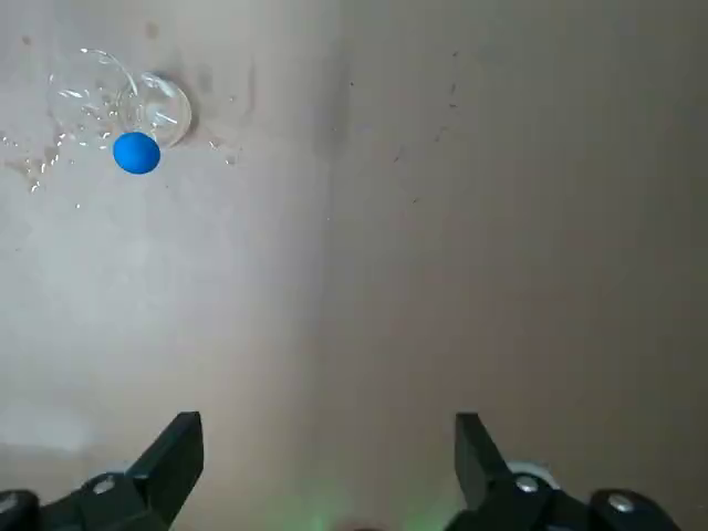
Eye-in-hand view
The spot at pixel column 232, row 128 is at a depth of 53 cm.
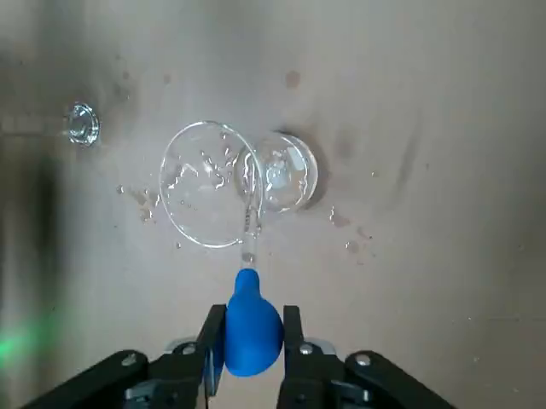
The pipette at column 252, row 329 is at a depth of 13 cm.
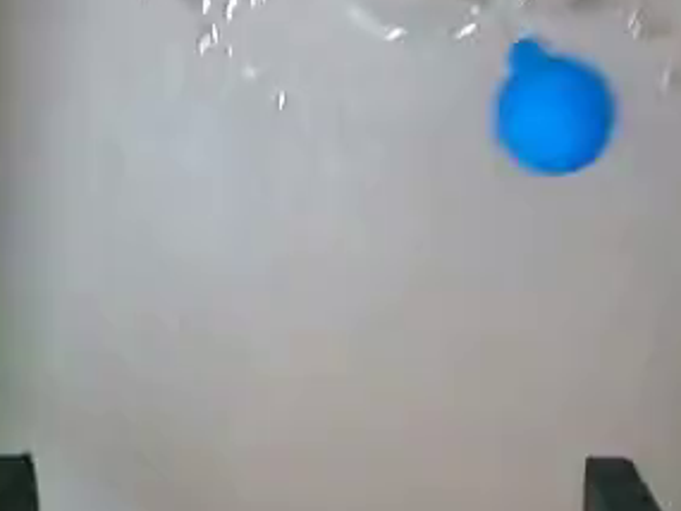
The spot at pixel column 302, row 311 is at a depth of 56 cm.
